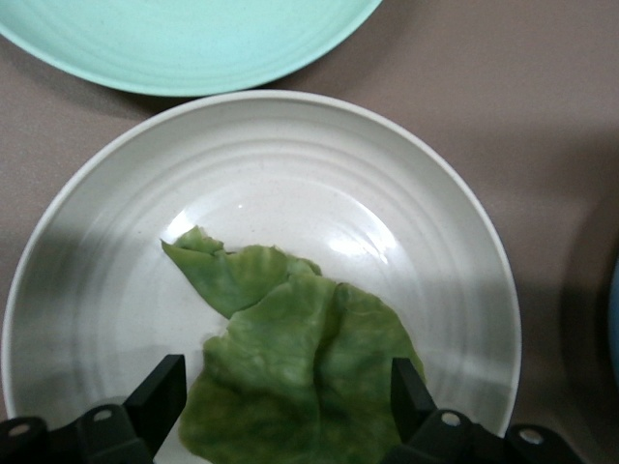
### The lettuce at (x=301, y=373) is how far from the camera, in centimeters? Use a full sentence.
Along the camera's viewing axis, the lettuce at (x=301, y=373) is 14.2 centimeters out.

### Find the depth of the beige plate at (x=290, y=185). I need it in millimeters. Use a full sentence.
The beige plate at (x=290, y=185) appears at a camera distance of 161 millimeters.

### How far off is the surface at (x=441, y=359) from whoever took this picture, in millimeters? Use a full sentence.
Seen from the camera, the surface at (x=441, y=359) lies at a depth of 164 millimeters.

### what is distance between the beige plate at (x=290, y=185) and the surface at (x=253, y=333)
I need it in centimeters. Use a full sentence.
The segment joining the beige plate at (x=290, y=185) and the surface at (x=253, y=333) has a length of 6.4 centimeters.

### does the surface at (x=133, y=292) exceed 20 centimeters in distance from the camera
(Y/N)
N

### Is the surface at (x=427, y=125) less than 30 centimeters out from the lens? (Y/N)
Y

